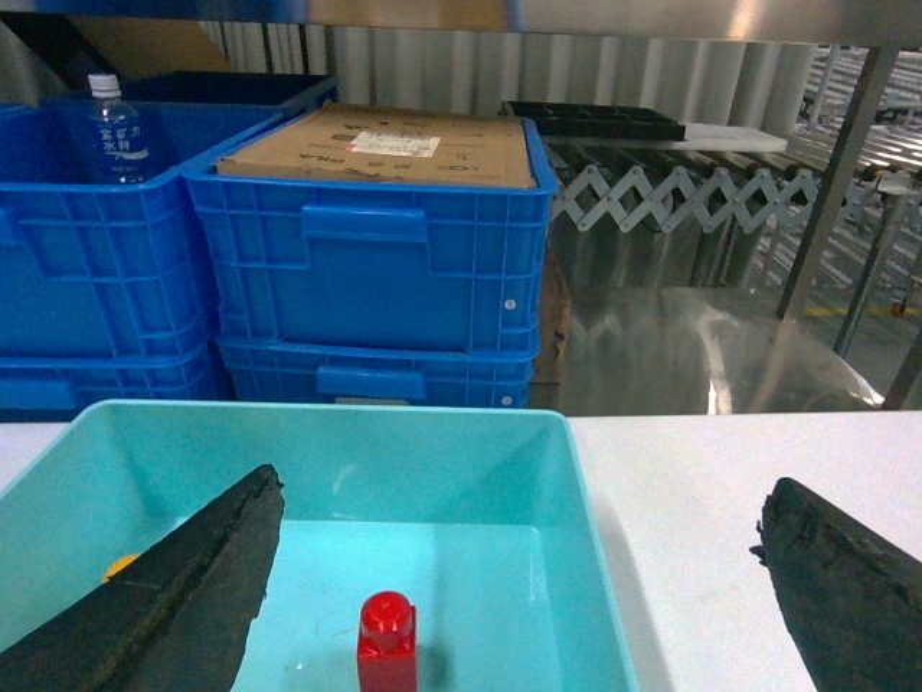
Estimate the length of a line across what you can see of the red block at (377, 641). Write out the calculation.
Real size ~ 3.0 cm
Edge pixels: (357, 641), (415, 641)
Size in the image = 415 - 357 = 58 px
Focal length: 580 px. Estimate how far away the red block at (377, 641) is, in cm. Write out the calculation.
Distance = focal length * real size / size in the image = 580 * 3.0 / 58 = 30.0 cm
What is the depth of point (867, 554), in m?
0.078
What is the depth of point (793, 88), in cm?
189.8
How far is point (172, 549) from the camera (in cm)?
7.7
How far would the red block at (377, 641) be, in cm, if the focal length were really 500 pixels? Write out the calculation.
Distance = focal length * real size / size in the image = 500 * 3.0 / 58 = 25.9 cm
